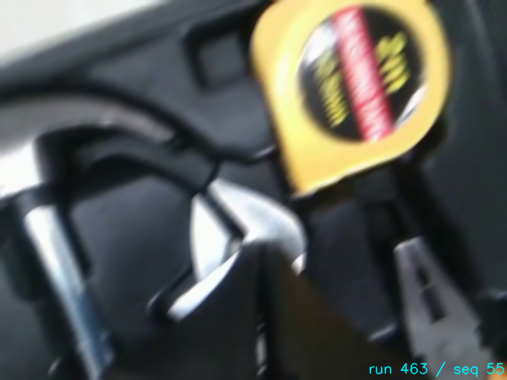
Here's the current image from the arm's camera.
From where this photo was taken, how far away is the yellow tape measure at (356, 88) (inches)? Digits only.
5.1

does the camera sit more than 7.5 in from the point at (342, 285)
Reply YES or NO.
NO.

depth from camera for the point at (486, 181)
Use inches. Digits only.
5.3

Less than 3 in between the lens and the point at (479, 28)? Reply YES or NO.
NO.

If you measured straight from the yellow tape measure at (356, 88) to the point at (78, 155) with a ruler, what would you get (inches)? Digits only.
3.7

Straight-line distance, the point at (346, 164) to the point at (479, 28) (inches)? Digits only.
2.6

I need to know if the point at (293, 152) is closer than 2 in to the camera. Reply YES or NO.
NO.

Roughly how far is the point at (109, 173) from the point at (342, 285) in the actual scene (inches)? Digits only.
3.4

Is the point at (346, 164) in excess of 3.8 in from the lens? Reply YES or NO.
YES.

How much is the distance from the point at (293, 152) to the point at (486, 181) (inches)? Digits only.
2.7

